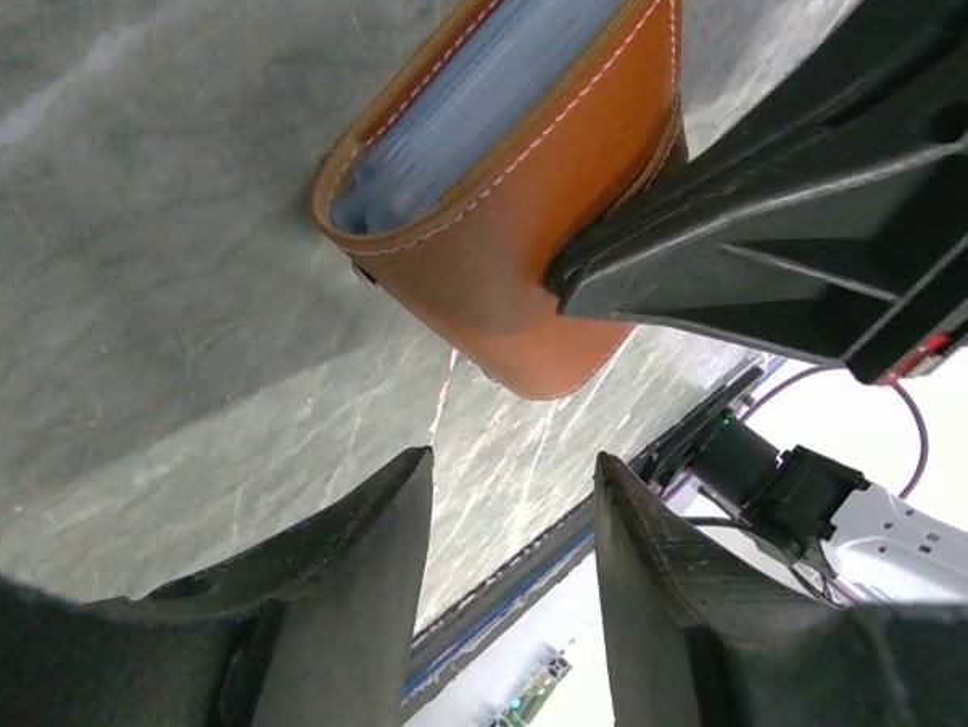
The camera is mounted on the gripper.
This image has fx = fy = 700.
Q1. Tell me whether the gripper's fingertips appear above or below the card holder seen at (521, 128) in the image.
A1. below

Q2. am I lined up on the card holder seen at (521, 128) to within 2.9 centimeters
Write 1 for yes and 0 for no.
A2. 0

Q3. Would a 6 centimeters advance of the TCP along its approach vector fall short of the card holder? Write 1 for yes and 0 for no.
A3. 0

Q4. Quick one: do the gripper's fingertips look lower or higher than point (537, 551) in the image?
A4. higher

